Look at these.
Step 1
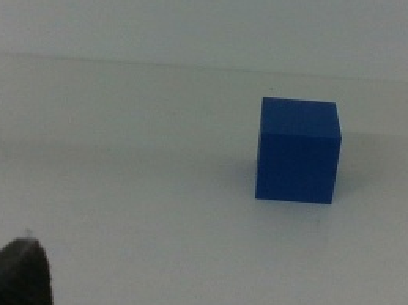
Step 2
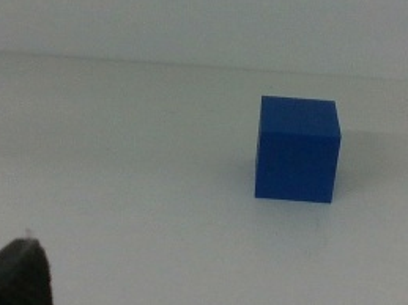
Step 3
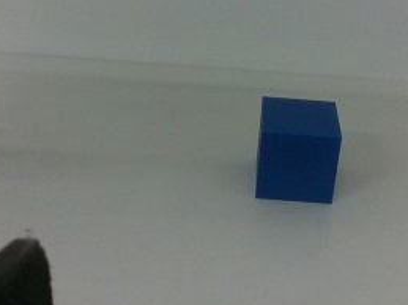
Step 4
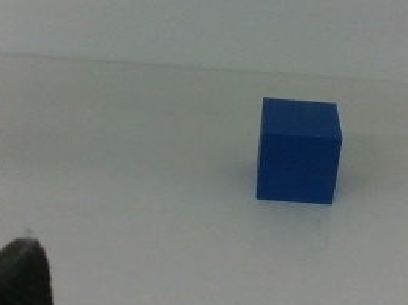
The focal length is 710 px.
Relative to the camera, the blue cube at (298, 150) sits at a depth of 44.1 centimetres.
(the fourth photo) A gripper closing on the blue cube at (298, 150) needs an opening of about 5.0 centimetres.
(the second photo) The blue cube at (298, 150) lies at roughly 44.1 centimetres from the camera.
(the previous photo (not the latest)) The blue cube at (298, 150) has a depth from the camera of 44.2 centimetres.
